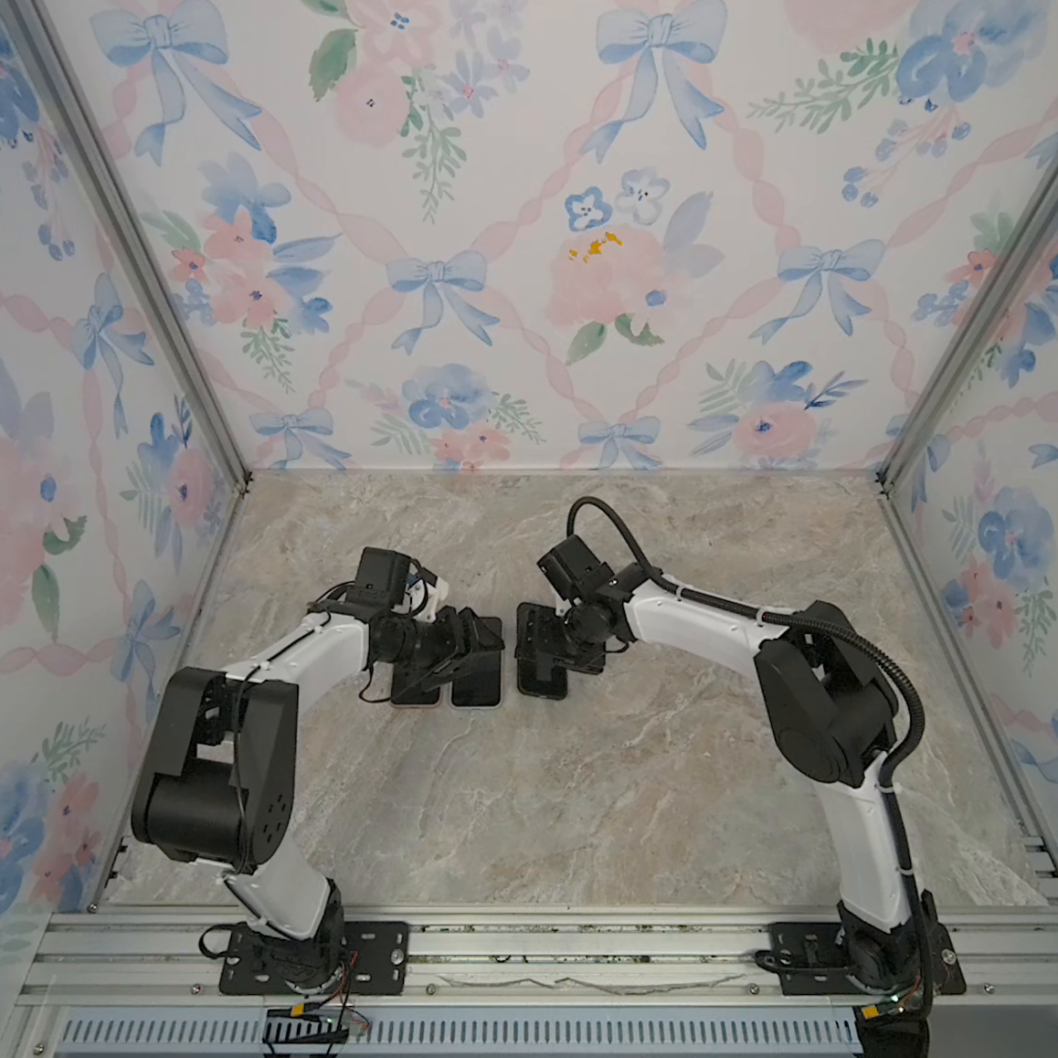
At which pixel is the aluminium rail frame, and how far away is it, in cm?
(380, 982), 74.7 cm
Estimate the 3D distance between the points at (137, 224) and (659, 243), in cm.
70.2
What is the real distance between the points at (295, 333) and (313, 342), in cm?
2.9
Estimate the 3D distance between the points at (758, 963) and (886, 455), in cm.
89.0
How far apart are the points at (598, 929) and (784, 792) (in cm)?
29.4
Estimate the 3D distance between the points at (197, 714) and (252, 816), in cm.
8.3
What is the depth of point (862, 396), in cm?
114.0
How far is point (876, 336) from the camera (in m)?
1.052
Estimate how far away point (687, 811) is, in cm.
86.6
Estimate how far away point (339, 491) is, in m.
1.210
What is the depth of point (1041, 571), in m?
0.912
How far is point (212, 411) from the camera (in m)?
1.133
